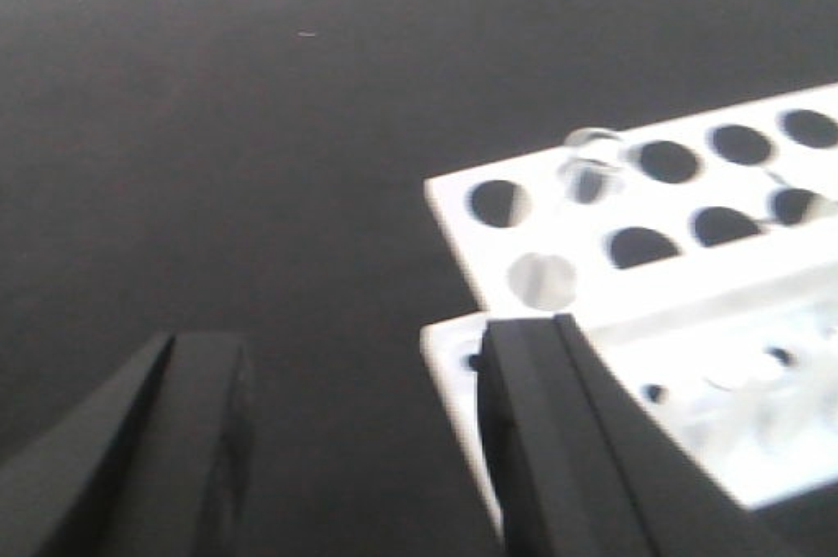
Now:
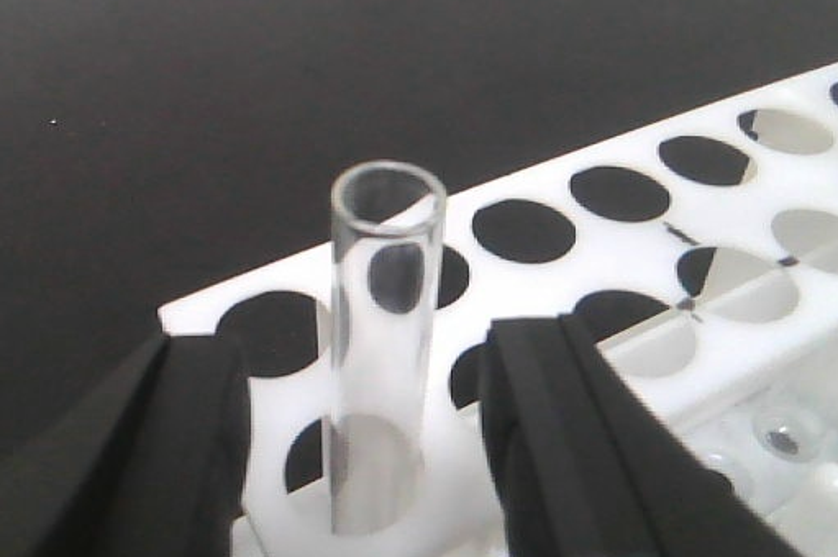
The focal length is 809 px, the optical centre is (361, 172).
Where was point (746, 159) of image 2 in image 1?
out of view
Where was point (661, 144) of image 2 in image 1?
[779, 114]
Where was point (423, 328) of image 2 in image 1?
[599, 204]
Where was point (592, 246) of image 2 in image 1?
[713, 177]
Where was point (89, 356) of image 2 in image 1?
[341, 208]
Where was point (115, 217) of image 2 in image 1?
[356, 113]
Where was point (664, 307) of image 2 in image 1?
[754, 222]
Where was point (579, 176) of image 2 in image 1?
[713, 129]
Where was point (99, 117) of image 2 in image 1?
[341, 33]
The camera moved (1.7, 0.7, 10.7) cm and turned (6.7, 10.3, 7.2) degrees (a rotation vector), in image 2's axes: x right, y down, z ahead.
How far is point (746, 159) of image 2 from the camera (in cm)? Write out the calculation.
Match in image 1: out of view, so can't triangulate
Estimated depth ~ 20.7 cm
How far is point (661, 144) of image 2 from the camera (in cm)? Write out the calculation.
Match in image 1: (779, 114)
Lens distortion: small
With the camera's turn undone = (779, 114) rotated by (-6.7, -10.3, -7.2) degrees = (604, 170)
Disparity in x = 604 - 661 = -57 px
Pixels from centre = 604 - 361 = 243 px
Depth = (focal length * move right - pixels from centre * move ahead) / disparity = (809 * 1.7 - 243 * 10.7) / (-57) = (1375.3 - 2600.1) / (-57) = -1224.8 / (-57) = 21.5 cm
